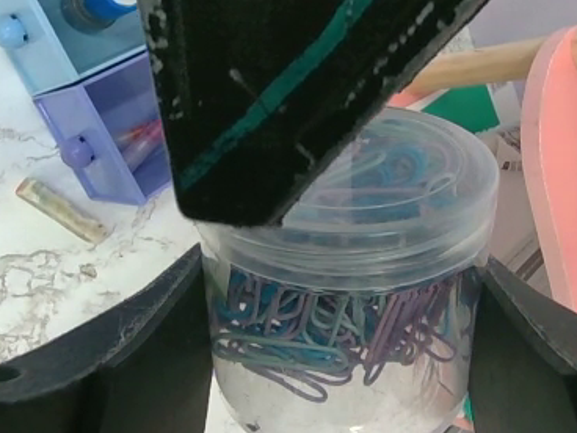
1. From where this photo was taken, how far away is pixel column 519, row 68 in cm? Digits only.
44.9
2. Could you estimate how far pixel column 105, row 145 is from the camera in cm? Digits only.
33.9
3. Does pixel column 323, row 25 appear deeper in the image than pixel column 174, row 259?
no
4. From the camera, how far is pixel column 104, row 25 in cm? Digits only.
39.2
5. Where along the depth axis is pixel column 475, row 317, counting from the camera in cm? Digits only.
11.7
